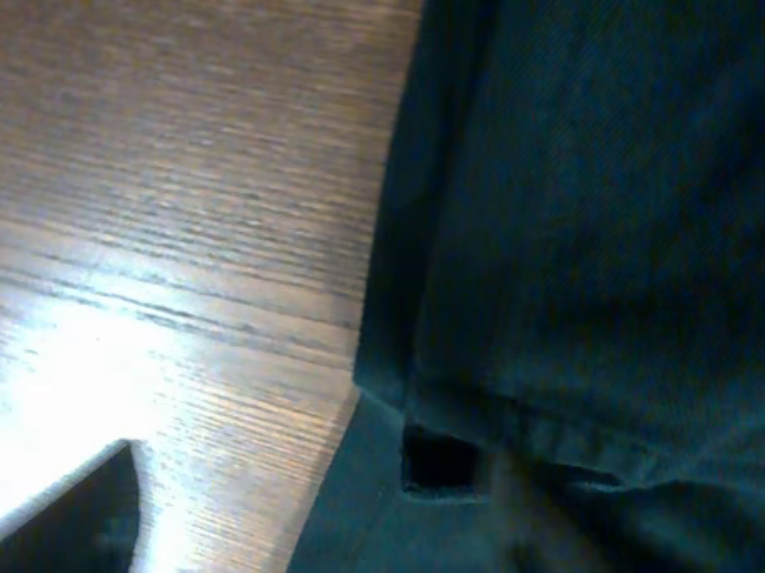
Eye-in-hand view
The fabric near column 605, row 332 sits 6.6cm from the gripper's fingertips.
